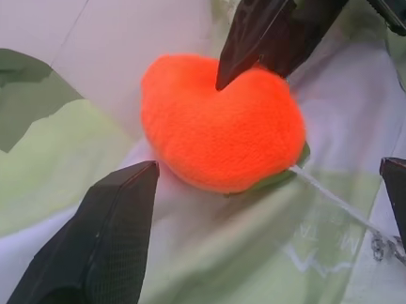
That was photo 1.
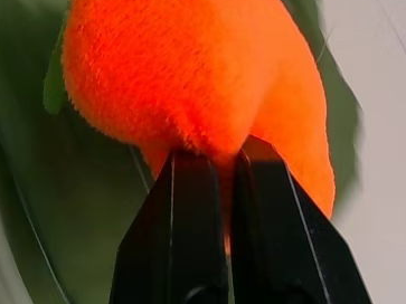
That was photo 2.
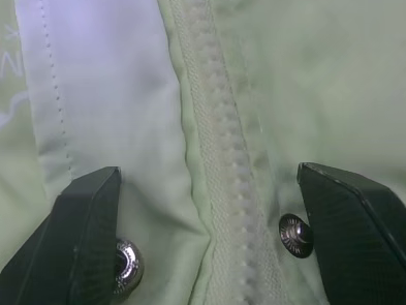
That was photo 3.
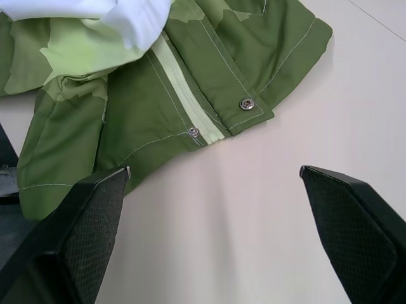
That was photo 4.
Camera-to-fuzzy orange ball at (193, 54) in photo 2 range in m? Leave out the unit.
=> 0.082
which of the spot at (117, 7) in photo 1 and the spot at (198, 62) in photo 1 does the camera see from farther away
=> spot at (117, 7) in photo 1
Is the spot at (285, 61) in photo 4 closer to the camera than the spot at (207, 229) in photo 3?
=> No.
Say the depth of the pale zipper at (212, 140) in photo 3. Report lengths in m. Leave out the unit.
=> 0.098
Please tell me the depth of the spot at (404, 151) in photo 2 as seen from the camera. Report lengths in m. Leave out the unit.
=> 0.241
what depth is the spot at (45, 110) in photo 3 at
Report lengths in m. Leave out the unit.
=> 0.098
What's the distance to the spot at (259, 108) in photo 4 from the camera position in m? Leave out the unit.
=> 0.213
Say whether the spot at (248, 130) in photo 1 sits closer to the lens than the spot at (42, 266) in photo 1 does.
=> No.
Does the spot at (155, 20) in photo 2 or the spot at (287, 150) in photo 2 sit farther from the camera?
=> spot at (287, 150) in photo 2
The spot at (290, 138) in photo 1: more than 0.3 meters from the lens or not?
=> No.
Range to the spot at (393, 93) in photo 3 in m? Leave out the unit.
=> 0.109
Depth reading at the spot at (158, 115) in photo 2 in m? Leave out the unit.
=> 0.084
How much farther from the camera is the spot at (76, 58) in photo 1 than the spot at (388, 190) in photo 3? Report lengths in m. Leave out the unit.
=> 0.187
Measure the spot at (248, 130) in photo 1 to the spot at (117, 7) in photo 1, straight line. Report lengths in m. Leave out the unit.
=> 0.181
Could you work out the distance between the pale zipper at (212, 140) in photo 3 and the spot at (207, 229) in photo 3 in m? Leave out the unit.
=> 0.021
